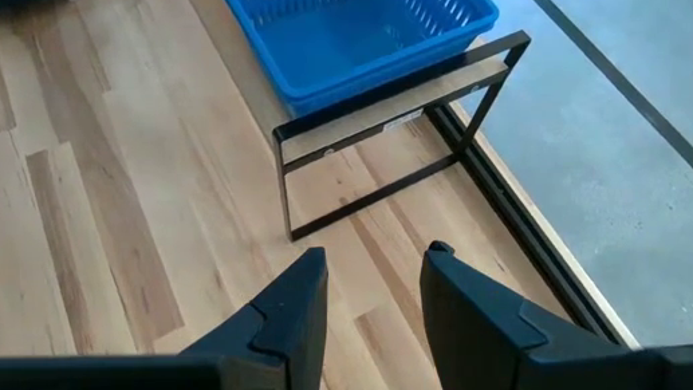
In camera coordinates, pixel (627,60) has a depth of 1.747 metres.
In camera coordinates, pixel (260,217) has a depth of 0.433 metres.
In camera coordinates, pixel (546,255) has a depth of 0.429 metres.
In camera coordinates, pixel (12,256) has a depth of 0.393 metres.
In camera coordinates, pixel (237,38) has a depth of 0.333 metres.
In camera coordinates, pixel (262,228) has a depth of 0.428 metres.
